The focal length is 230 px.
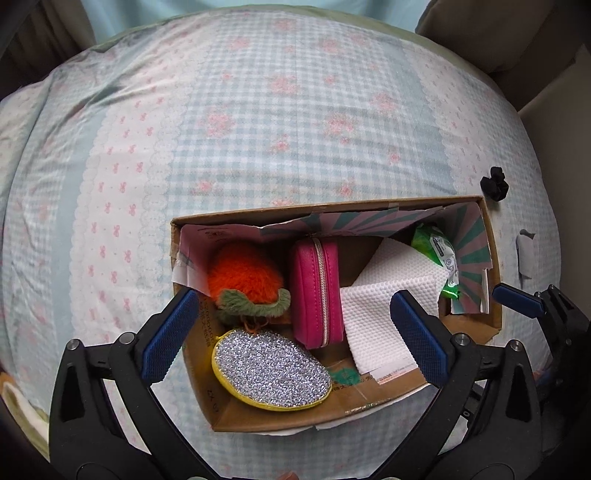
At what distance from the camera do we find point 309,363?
0.608ft

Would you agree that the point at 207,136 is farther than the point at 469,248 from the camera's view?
Yes

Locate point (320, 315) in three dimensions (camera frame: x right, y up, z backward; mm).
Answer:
(20, -74, -182)

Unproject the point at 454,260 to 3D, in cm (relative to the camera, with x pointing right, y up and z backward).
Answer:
(19.0, -4.0, -22.5)

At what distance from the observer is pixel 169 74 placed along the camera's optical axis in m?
0.30

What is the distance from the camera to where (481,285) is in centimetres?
20.5

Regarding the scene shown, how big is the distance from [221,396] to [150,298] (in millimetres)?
150

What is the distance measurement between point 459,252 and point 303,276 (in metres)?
0.22

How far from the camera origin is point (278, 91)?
0.31 metres

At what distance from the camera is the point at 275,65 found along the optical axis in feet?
1.06

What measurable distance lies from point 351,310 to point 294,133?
0.24 meters

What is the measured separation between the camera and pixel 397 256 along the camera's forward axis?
0.24m

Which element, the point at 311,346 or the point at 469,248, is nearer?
the point at 311,346

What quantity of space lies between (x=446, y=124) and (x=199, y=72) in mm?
478

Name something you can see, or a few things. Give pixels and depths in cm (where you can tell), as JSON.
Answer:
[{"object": "cardboard box", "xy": [493, 259]}, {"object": "orange plush", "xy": [242, 271], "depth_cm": 18.9}, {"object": "checked bedspread", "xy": [259, 129], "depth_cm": 29.3}]

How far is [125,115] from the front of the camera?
275mm

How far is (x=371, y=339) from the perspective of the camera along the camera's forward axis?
20.8 cm

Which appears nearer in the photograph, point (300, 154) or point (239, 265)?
point (239, 265)
